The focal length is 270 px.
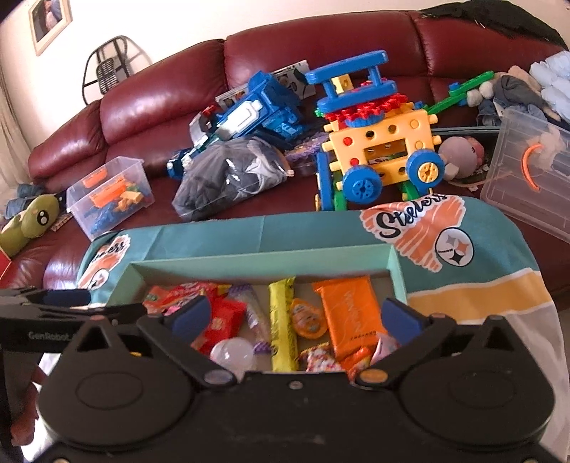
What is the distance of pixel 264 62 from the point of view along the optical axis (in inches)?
30.02

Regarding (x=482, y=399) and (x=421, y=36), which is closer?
(x=482, y=399)

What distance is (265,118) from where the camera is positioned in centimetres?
64.1

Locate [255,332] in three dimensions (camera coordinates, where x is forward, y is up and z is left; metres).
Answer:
(0.275, -0.106, 0.042)

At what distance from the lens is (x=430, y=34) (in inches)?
24.50

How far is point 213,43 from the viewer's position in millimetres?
797

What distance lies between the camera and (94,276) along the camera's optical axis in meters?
0.441

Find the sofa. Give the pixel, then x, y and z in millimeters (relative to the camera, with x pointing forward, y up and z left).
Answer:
(160,103), at (869, 530, 539)

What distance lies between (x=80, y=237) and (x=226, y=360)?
86.5 centimetres

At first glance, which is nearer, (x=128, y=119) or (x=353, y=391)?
(x=353, y=391)

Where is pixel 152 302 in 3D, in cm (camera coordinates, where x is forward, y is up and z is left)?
(33.8, -9.7, 20.7)

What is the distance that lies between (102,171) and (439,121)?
48.86 inches

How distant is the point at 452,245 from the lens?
32.3cm

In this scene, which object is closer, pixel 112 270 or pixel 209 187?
pixel 112 270

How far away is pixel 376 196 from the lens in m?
0.447

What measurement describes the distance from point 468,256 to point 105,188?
82.1 centimetres

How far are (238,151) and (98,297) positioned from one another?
43.6 cm

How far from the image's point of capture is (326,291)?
0.290 metres
